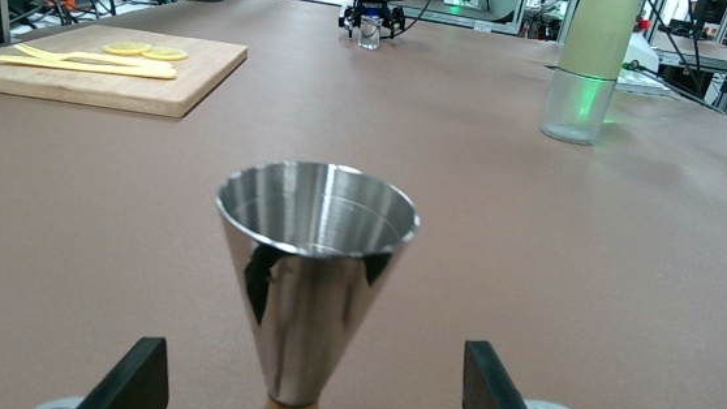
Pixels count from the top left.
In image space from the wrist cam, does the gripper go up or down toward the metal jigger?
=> up
